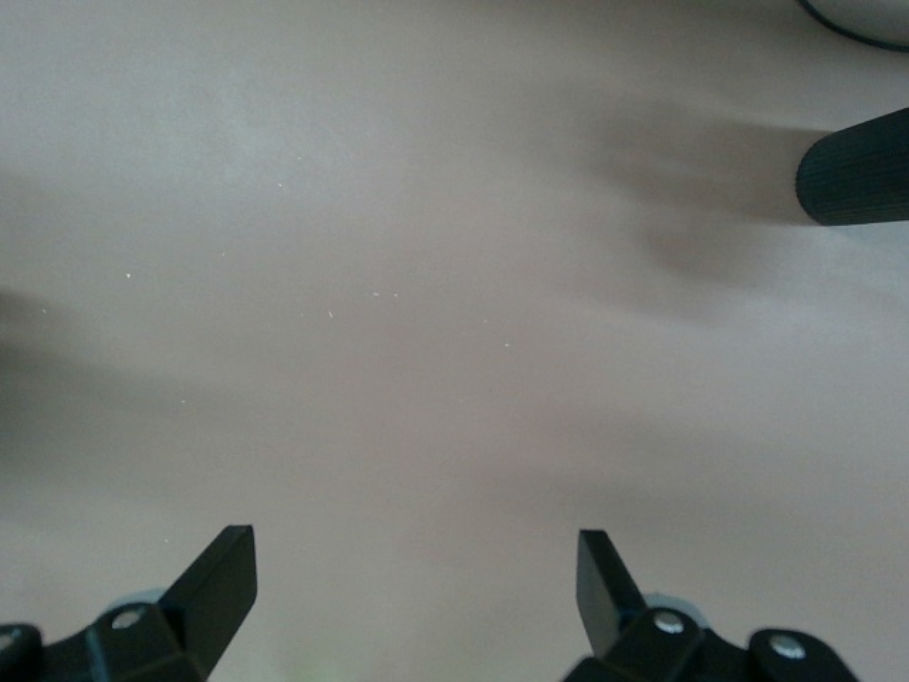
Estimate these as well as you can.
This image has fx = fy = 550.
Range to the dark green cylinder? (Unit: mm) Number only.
452
